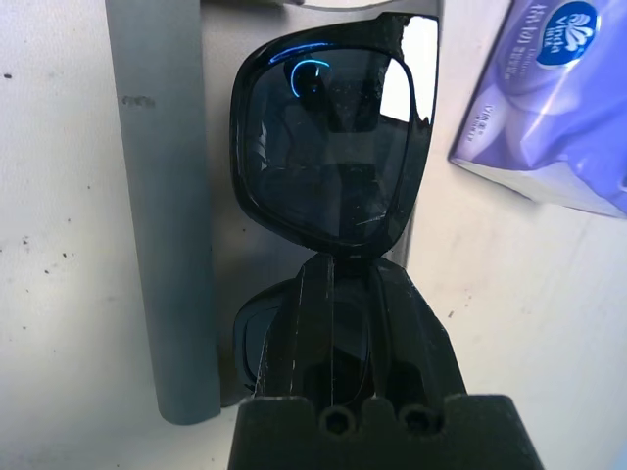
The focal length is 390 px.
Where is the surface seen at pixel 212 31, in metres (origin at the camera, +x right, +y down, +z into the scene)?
(-0.031, -0.064, 0.123)

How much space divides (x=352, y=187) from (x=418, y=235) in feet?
0.39

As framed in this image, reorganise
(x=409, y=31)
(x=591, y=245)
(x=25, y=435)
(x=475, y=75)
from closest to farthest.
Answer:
(x=409, y=31)
(x=25, y=435)
(x=475, y=75)
(x=591, y=245)

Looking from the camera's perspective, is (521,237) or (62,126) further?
(521,237)

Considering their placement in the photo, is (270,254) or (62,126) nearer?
(62,126)

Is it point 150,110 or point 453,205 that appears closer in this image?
point 150,110

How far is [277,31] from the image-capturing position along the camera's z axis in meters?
0.13

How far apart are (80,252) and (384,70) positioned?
0.361 feet

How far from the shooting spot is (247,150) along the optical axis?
10.6cm

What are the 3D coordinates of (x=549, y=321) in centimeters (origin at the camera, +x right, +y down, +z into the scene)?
(22.5, 8.3, 35.8)

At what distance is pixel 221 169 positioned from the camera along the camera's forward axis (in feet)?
0.47

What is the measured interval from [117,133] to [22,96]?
2.5 centimetres

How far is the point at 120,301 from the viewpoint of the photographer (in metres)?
0.14

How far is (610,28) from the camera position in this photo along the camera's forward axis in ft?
0.51

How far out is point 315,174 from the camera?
4.27 inches

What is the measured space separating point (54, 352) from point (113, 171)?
0.221 feet

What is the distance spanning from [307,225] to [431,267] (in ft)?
0.47

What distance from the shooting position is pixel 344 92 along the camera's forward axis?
0.10m

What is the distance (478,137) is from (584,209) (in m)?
0.09

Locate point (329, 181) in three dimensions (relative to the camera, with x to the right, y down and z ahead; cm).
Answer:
(0.6, -1.5, 10.9)

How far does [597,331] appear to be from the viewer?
0.45m

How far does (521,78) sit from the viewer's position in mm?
174

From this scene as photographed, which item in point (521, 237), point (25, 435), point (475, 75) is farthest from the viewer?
point (521, 237)
